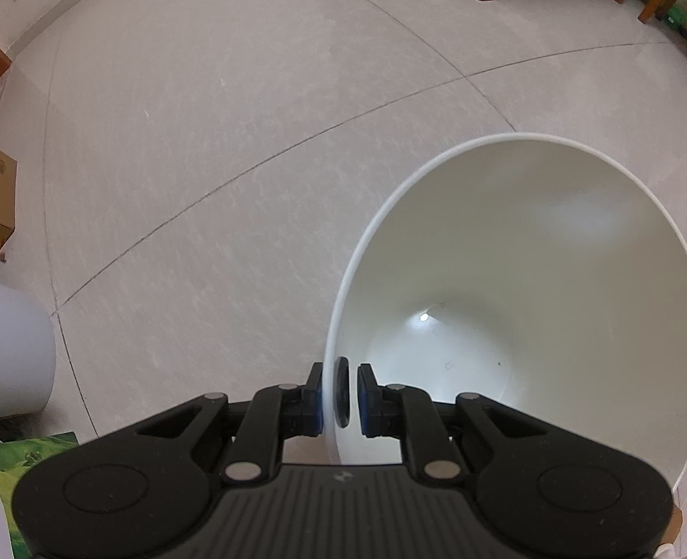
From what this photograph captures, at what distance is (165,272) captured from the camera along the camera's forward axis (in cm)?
41.8

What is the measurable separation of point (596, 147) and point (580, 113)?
0.255 ft

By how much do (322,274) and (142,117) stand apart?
0.451 metres

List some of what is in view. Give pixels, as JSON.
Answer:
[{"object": "white cylinder", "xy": [15, 354]}]

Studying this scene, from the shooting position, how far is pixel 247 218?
0.430 metres

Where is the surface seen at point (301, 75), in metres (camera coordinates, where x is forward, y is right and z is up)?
(0.485, -0.069, 0.335)

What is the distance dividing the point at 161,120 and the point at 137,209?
17.2 centimetres

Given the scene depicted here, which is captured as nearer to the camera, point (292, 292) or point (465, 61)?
point (292, 292)

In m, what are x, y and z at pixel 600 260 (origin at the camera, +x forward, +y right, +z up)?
(0.179, 0.171, 0.015)

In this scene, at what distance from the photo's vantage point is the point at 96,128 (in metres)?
0.489

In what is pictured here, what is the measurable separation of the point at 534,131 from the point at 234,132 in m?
0.472

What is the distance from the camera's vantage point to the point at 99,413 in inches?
14.73

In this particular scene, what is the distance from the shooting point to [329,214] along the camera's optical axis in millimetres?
427

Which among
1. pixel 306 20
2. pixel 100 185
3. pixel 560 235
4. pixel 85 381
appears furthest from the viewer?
pixel 306 20

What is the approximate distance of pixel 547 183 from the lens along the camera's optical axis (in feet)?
0.518

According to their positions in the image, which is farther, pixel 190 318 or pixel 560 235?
pixel 190 318

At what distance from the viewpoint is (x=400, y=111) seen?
1.514 feet

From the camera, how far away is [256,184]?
0.440 metres
